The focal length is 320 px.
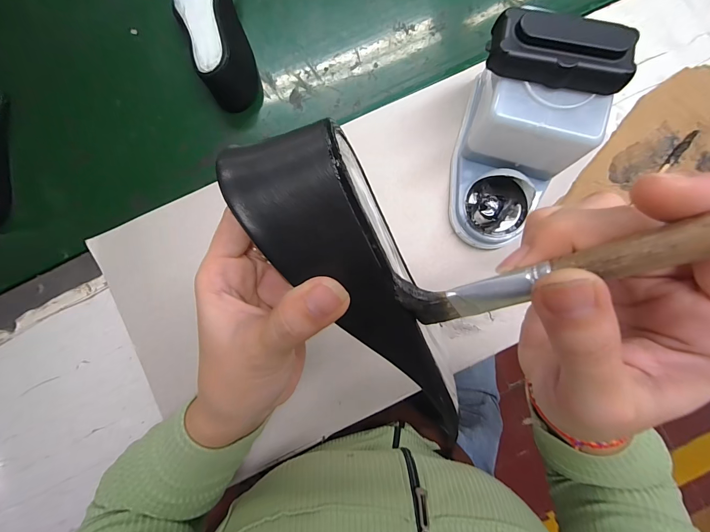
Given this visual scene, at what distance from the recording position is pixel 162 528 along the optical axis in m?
0.224

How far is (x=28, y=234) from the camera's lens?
41.6 cm

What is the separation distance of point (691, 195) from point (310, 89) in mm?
397

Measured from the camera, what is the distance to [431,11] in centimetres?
41.0

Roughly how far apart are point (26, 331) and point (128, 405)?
0.477ft

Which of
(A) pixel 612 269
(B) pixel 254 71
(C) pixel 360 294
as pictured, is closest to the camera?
(A) pixel 612 269

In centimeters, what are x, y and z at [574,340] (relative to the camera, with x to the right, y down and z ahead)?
(7.0, 2.4, 10.3)

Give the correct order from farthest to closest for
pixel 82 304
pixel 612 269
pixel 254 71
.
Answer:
1. pixel 254 71
2. pixel 82 304
3. pixel 612 269

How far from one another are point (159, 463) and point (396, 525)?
0.515 ft

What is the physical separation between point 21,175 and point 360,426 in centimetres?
51.3

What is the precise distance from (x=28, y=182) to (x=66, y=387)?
0.259 m

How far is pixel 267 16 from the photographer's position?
1.326 ft

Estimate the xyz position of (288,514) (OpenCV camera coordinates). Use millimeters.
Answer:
(-41, 154, 198)

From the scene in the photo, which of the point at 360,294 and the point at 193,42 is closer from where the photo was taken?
the point at 360,294

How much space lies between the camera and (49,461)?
1.140 ft

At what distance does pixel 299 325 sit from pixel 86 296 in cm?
36.6

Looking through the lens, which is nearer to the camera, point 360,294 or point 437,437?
point 360,294

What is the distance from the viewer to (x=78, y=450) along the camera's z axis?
0.350 meters

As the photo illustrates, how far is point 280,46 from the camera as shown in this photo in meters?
0.403

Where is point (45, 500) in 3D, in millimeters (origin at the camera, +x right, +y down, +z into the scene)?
(-337, 255, 347)

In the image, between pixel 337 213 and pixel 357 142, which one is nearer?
pixel 337 213

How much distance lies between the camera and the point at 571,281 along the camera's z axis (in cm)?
9.6

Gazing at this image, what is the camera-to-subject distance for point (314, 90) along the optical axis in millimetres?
399
